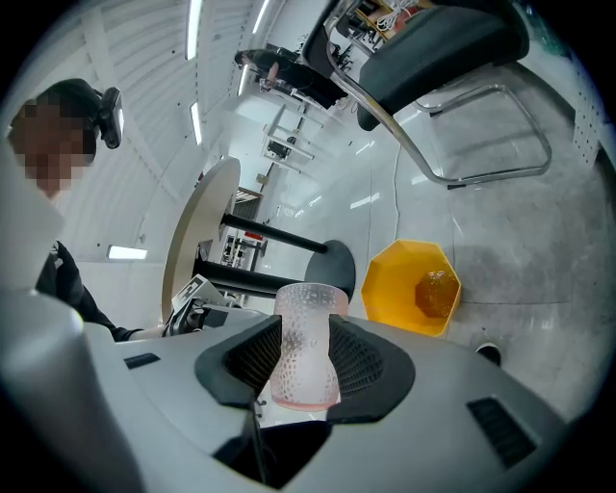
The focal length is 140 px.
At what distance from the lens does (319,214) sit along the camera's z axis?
4.574 feet

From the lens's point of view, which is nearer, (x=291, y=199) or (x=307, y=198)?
(x=307, y=198)

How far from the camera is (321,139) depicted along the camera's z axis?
200.8 cm

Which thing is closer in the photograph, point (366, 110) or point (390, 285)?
point (366, 110)

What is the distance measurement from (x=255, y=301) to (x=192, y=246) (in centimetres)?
317.0

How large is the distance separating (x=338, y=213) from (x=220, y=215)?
2.642 feet

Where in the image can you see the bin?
(409,286)

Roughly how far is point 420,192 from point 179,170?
4977mm

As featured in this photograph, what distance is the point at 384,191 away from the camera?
71.7cm

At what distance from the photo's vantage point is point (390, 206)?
662 mm

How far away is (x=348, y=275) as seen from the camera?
799 mm

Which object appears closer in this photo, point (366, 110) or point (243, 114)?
point (366, 110)

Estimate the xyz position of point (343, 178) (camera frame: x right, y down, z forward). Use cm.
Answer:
(31.9, -52.3, 115.0)

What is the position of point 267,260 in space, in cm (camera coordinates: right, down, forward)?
(-79.2, 41.2, 293.5)

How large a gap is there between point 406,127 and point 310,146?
2.22 m

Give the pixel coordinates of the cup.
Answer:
(306,348)

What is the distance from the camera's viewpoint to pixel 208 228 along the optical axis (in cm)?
46.7

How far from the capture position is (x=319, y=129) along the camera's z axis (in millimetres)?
2325

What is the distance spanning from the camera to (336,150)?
4.656 ft
